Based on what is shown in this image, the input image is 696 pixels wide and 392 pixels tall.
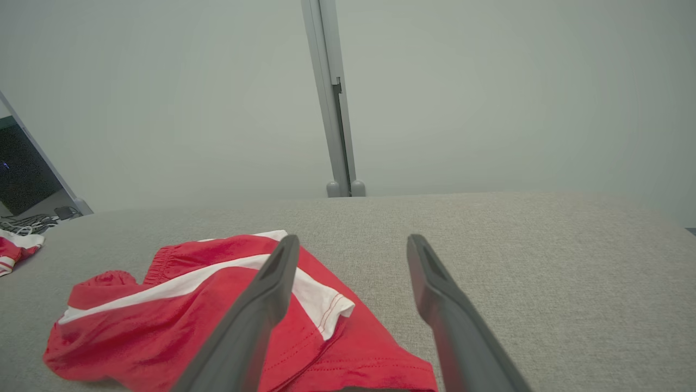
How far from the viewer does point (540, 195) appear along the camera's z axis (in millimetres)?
379

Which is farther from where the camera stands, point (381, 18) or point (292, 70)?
point (292, 70)

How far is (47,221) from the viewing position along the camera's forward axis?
51.53 inches

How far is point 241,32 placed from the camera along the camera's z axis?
58.6cm

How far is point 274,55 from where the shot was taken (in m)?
0.603

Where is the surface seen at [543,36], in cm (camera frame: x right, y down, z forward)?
(38.2, -35.3, 50.1)

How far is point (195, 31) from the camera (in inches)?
23.46

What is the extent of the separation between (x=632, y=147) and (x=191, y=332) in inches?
35.26

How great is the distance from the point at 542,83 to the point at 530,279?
0.511 m

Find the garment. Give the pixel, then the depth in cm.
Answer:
[163,305], 20.9 cm

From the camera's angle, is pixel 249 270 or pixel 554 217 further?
pixel 554 217

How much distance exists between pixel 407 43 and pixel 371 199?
1.200ft

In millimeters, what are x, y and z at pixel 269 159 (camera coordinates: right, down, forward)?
(-218, -165, 756)

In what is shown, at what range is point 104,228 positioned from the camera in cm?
46.2

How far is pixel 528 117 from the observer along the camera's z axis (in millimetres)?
589

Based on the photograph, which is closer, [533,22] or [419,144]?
[533,22]

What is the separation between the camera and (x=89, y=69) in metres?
0.675

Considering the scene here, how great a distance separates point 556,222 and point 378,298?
0.798 ft
